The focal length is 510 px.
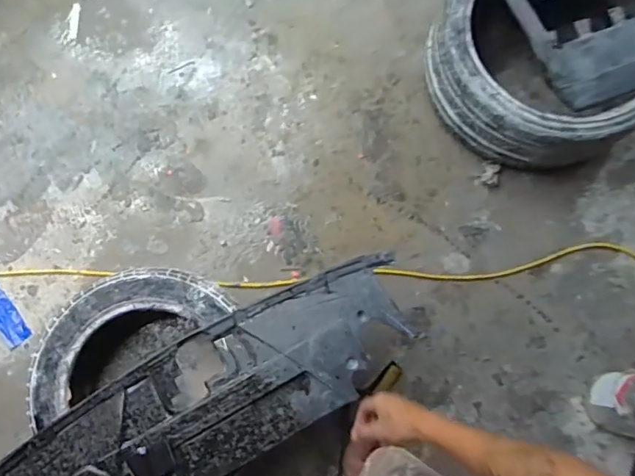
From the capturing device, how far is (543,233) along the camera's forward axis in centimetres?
159.4

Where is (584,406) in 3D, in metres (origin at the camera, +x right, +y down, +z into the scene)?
(0.732, 0.468, 1.507)

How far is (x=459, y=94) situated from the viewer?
1.437 metres

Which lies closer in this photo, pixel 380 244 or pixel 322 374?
pixel 322 374

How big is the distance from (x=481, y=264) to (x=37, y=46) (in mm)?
1553

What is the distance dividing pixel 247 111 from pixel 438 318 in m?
0.840

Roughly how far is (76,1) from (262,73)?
0.667m

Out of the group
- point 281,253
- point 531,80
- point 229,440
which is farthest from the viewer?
point 531,80

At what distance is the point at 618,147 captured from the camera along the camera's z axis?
5.512 ft

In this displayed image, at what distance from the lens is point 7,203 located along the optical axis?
1473mm

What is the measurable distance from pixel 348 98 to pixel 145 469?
3.879 ft

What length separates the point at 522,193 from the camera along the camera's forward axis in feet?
5.168

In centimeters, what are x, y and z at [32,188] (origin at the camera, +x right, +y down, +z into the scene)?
(-87.1, -15.2, 148.4)

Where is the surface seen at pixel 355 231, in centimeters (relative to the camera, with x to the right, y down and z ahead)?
(10.9, -2.0, 155.9)

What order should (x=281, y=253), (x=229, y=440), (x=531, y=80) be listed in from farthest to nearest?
1. (x=531, y=80)
2. (x=281, y=253)
3. (x=229, y=440)

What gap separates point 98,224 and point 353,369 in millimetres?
859

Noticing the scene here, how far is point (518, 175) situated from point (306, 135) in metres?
0.626

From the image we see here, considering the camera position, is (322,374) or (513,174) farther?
(513,174)

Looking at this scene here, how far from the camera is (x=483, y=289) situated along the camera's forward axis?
1525 millimetres

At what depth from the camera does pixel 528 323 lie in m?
1.545

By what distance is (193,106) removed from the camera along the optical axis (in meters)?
1.575

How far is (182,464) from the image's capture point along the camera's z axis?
1165 mm
